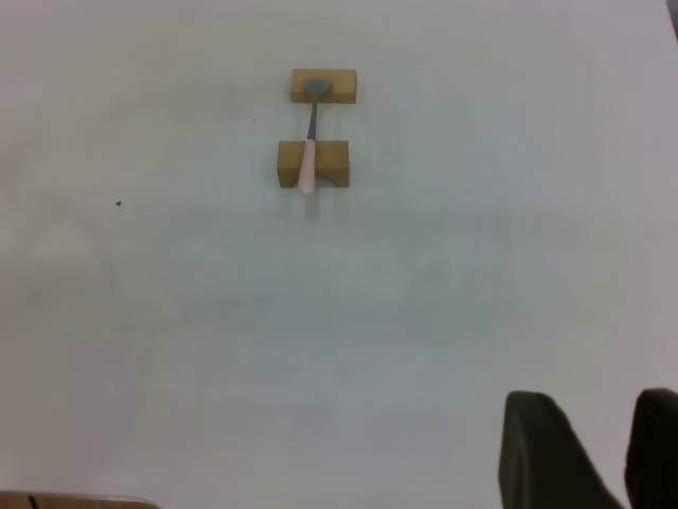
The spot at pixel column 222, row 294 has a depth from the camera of 51.8 centimetres.
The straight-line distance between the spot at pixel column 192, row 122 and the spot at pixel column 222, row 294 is 18.6 centimetres.
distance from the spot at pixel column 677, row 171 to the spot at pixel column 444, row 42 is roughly 24.9 centimetres
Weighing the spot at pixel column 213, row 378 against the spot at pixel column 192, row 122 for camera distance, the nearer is the spot at pixel column 213, row 378.
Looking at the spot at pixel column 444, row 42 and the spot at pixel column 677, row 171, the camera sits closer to the spot at pixel column 677, row 171.
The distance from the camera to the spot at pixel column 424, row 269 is 52.3 centimetres.
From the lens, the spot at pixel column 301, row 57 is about 64.5 centimetres away.
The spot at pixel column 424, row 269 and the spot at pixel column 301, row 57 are 26.5 centimetres apart.
